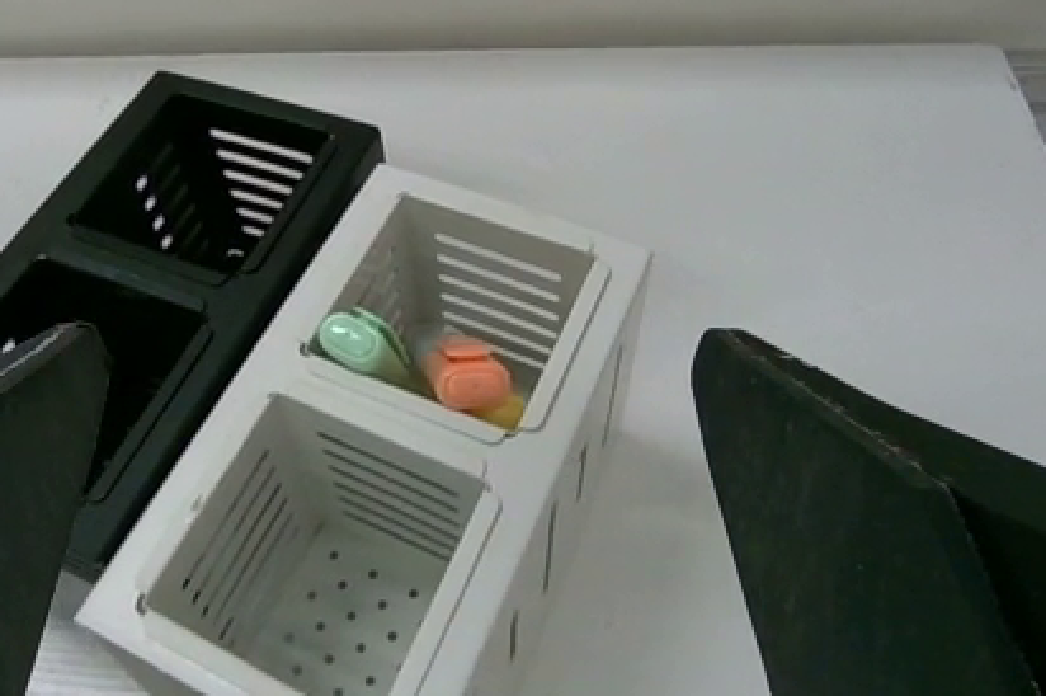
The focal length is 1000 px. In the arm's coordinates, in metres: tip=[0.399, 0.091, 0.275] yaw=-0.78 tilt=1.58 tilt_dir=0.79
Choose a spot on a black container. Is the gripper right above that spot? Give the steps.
Black container: at (189, 219)
Going straight down, the gripper lands at: (448, 662)
Gap right in the image ≈ -0.113 m
Gap up in the image ≈ 0.208 m
Image right, in the arm's axes = (cos(yaw), sin(yaw)) = (cos(-0.78), sin(-0.78)) = (0.711, -0.703)
Image up, in the arm's axes = (-sin(yaw), cos(yaw)) = (0.703, 0.711)
Move = gap right × image right + gap up × image up = -0.113 × (0.711, -0.703) + 0.208 × (0.703, 0.711) = (0.066, 0.227) m
Target = tip + move = (0.399, 0.091) + (0.066, 0.227) = (0.465, 0.318) m
Distance to move = √(0.066² + 0.227²) = 0.236 m
Lined up (within 0.02 m)? 0.236 ≥ 0.02, so no
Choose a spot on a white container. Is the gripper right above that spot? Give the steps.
White container: at (331, 588)
Going straight down, the gripper lands at: (448, 662)
Gap right in the image ≈ -0.048 m
Gap up in the image ≈ 0.060 m
Image right, in the arm's axes = (cos(yaw), sin(yaw)) = (cos(-0.78), sin(-0.78)) = (0.711, -0.703)
Image up, in the arm's axes = (-sin(yaw), cos(yaw)) = (0.703, 0.711)
Move = gap right × image right + gap up × image up = -0.048 × (0.711, -0.703) + 0.060 × (0.703, 0.711) = (0.008, 0.076) m
Target = tip + move = (0.399, 0.091) + (0.008, 0.076) = (0.407, 0.167) m
Distance to move = √(0.008² + 0.076²) = 0.076 m
Lined up (within 0.02 m)? 0.076 ≥ 0.02, so no
